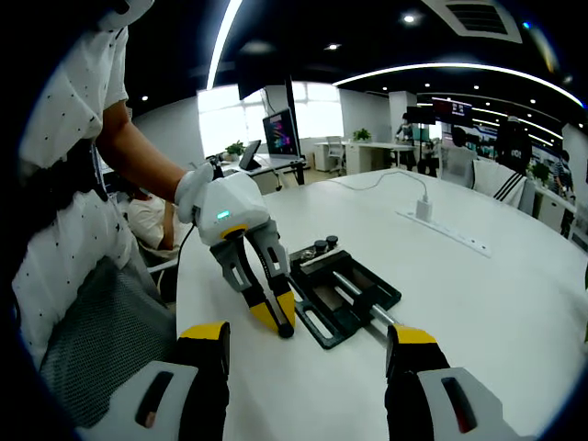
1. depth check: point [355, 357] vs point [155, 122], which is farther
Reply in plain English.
My answer is point [155, 122].
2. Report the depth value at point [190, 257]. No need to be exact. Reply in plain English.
Somewhere near 40 cm.
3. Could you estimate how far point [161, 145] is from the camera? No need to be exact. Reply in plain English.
Somewhere near 298 cm.
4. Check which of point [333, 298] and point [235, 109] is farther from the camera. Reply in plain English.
My answer is point [235, 109].
